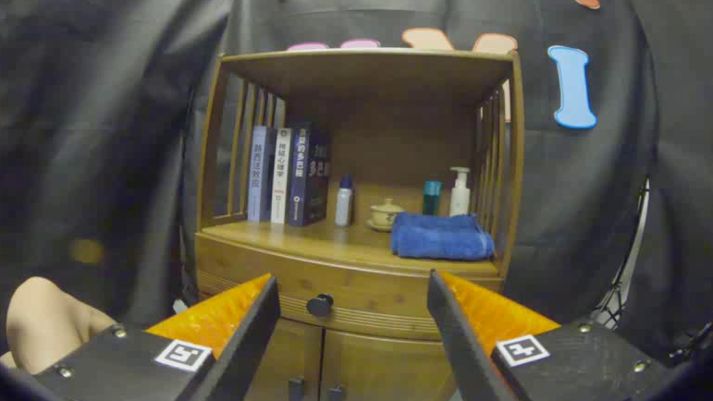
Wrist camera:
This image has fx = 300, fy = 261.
How far off is the spot at <555, 80> from the spot at <545, 144>?
(A) 357 mm (B) 238 mm
B
Give the depth of the spot at <545, 144> relative to the camera.
(A) 1217 mm (B) 1977 mm (C) 461 mm (D) 749 mm
D
I want to know how far the spot at <119, 74> is from the camera.
(A) 263 mm (B) 546 mm (C) 379 mm
B
distance from camera to the spot at <514, 183>?
(A) 239 mm (B) 410 mm
B
What is the distance between the camera and the spot at <548, 333>?
(A) 76 mm (B) 131 mm (C) 223 mm
A
Distance between the spot at <187, 223> and the spot at <437, 382> please
(A) 432 mm (B) 879 mm (C) 3641 mm (D) 1789 mm
B
